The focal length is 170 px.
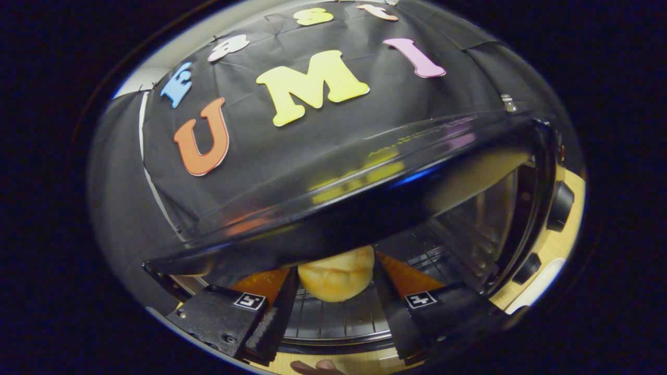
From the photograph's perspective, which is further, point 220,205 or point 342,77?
point 220,205

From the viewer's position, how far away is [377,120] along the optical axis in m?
0.472

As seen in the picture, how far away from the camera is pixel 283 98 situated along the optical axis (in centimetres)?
45.5

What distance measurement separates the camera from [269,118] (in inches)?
18.32

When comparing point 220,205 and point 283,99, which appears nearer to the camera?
point 283,99

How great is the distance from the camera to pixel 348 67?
0.433 m

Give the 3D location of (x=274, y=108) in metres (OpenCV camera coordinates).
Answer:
(-0.196, -0.307, 0.459)

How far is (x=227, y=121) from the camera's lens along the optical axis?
462mm

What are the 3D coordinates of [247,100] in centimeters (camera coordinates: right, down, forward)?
(-30.5, -36.1, 45.0)

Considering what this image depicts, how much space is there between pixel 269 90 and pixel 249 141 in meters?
0.219

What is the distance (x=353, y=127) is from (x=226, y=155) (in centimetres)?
44.6

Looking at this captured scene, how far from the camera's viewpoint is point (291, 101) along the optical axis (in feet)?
1.505

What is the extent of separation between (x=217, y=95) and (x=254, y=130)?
293 millimetres

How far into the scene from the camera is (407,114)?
458mm

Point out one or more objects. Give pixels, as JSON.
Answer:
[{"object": "open electric oven", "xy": [365, 172]}, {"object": "wire rack", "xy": [338, 317]}, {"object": "bun", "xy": [337, 280]}]

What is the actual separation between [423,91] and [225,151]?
2.450 ft

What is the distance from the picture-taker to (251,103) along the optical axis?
453 mm
